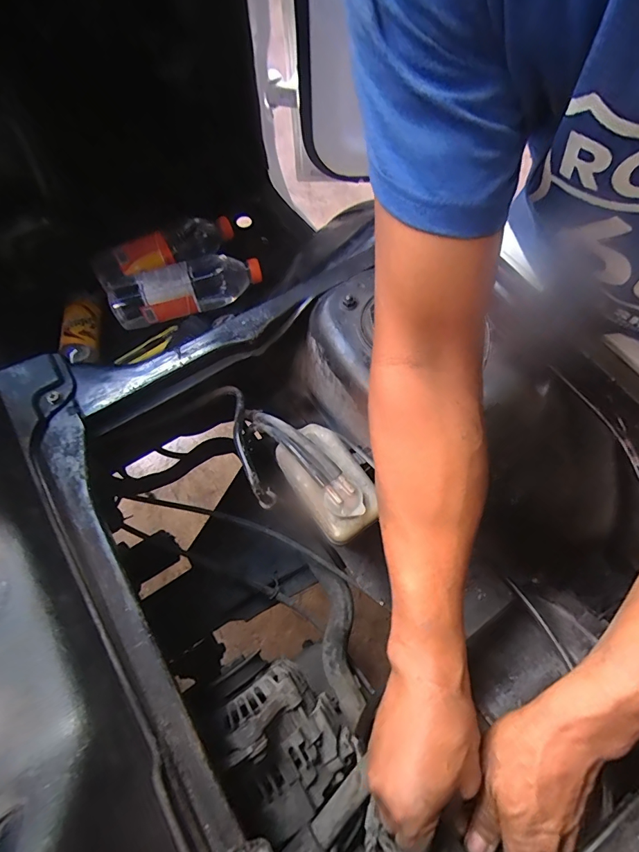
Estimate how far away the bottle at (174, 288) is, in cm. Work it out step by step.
Opposite edges: (110, 308), (261, 269)
Actual size ≈ 26.6 cm
Size in the image = sqrt((261 - 110)^2 + (308 - 269)^2) = 156 px
Focal length ≈ 430 px
Depth = focal length * actual size / size in the image = 430 * 26.6 / 156 = 73.3 cm
